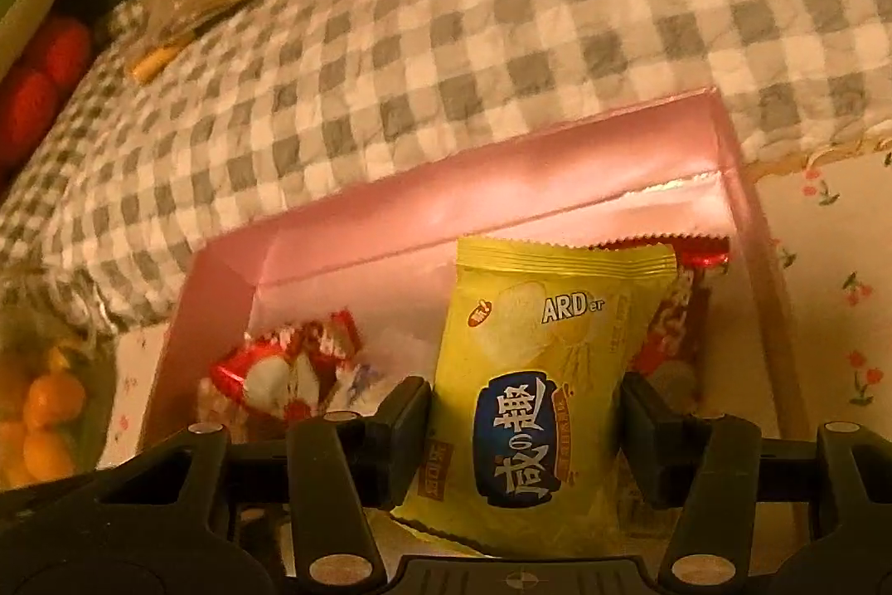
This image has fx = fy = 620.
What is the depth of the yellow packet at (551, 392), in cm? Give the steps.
True size ≈ 4.2 cm
Edge pixels: (437, 366), (618, 408)
Apparent size = √((618 − 437)² + (408 − 366)²) = 186 px
Depth = focal length × true size ÷ apparent size = 620 × 4.2 ÷ 186 = 14.0 cm
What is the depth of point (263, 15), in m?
0.363
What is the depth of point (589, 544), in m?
0.118
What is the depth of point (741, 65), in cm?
22.3
